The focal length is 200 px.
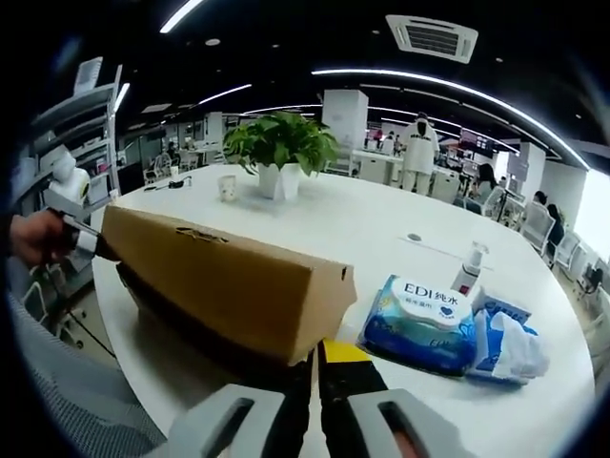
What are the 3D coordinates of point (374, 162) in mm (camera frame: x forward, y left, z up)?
(2904, -922, 1317)

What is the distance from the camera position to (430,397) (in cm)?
15.1

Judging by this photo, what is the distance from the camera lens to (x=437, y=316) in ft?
0.590

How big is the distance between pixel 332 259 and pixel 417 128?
2646 millimetres

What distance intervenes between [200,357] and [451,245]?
60.1 centimetres

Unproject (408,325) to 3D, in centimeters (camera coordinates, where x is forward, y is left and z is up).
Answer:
(18.9, -10.0, -8.6)

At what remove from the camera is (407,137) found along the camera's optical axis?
222.8 centimetres

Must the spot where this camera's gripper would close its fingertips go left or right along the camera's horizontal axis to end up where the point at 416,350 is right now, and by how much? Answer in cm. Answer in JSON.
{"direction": "right", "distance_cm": 10.4}

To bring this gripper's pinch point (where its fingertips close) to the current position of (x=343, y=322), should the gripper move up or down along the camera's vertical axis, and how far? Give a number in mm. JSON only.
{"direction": "down", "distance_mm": 47}

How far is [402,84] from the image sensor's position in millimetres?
3346

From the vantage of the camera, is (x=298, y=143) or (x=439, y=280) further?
(x=298, y=143)

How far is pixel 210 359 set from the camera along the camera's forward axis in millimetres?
184

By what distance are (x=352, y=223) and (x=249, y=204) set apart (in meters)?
0.335

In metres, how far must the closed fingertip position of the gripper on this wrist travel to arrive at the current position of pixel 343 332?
0.129

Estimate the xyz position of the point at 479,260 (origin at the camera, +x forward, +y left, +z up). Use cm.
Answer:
(21.5, -23.2, -2.1)

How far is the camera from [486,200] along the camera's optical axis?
1.982 meters

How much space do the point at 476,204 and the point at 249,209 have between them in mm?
2856

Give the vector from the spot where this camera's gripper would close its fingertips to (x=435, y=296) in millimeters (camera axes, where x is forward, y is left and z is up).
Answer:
(81, -134, -6)

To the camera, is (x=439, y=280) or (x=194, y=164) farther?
(x=194, y=164)

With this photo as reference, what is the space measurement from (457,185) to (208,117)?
6635 mm

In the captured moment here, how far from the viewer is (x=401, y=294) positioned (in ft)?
0.712

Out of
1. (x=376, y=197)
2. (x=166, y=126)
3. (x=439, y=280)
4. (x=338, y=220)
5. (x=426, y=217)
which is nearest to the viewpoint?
(x=439, y=280)

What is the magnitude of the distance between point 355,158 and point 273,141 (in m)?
2.888

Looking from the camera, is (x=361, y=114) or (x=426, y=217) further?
(x=361, y=114)

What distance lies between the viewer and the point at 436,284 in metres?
0.328

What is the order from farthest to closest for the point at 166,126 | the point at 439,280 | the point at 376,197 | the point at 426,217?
the point at 166,126
the point at 376,197
the point at 426,217
the point at 439,280

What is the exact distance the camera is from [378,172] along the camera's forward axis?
9.625 feet
